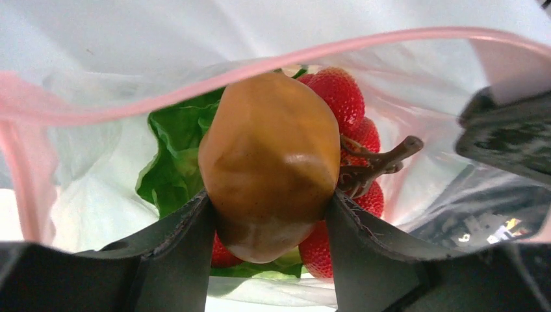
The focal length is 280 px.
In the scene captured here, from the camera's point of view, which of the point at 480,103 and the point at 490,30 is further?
the point at 490,30

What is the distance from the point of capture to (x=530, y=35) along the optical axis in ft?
1.294

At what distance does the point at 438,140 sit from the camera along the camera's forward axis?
0.391 meters

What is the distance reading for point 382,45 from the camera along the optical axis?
381 millimetres

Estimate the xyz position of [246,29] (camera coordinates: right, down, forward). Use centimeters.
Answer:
(-3.9, -16.1, 35.5)

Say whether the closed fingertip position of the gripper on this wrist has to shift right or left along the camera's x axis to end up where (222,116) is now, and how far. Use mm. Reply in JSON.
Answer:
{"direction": "left", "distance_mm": 20}

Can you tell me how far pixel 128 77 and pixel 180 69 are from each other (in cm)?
6.4

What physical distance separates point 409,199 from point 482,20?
0.884ft

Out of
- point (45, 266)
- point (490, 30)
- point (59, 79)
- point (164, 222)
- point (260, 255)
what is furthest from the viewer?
point (490, 30)

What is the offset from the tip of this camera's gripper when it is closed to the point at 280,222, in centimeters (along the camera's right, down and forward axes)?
(0.3, 0.8, -3.3)

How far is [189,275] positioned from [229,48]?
32.1 centimetres

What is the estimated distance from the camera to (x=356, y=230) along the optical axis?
8.8 cm

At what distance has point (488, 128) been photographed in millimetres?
62

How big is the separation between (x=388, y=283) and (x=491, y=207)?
1.375ft

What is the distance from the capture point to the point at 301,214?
11.7 cm

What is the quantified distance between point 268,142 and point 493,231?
0.433 meters

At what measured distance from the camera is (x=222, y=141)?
0.107 meters

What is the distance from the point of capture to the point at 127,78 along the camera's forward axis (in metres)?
0.345

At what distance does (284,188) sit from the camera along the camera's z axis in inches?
4.25

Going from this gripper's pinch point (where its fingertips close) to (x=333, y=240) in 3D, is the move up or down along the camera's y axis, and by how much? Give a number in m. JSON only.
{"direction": "down", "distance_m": 0.018}

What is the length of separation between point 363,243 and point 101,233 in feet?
1.231

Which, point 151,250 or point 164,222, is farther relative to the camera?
point 164,222

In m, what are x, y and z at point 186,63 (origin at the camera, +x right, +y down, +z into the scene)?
(-0.114, -0.117, 0.350)

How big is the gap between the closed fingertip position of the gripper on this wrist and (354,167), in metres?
0.048

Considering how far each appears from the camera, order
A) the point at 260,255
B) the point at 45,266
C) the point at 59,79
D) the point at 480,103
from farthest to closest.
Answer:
the point at 59,79 → the point at 260,255 → the point at 480,103 → the point at 45,266

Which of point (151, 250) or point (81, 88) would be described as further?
point (81, 88)

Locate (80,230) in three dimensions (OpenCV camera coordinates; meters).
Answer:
(-0.249, 0.094, 0.350)
